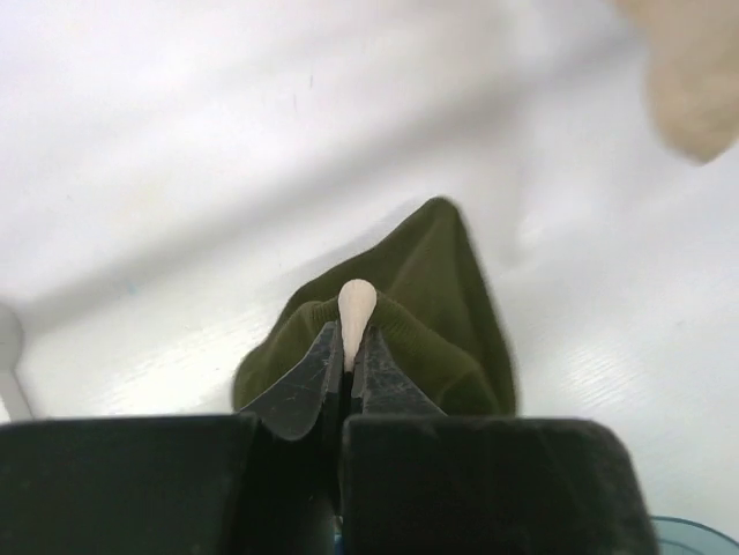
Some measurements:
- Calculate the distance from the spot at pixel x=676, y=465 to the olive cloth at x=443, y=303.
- 19.8 centimeters
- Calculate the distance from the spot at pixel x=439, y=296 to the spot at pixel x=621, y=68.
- 23.2 centimeters
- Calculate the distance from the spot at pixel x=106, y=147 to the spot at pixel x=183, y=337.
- 14.3 centimeters
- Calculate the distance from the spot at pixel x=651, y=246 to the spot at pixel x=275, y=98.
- 29.0 centimeters
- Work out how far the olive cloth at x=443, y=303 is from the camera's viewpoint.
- 28.4 centimeters
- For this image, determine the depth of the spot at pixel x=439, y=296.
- 28.4 centimeters
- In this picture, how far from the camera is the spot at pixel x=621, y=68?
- 33.9 centimeters
